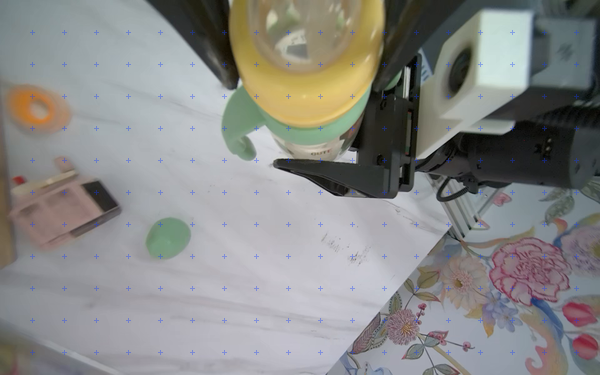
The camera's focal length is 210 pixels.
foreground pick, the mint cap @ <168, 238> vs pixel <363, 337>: mint cap @ <168, 238>
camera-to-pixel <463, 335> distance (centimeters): 47
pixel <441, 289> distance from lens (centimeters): 57
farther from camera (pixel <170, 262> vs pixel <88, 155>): pixel <170, 262>
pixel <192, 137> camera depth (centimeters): 34
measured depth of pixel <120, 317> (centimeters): 36
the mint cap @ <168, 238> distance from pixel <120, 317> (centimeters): 18
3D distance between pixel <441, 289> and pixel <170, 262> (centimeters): 65
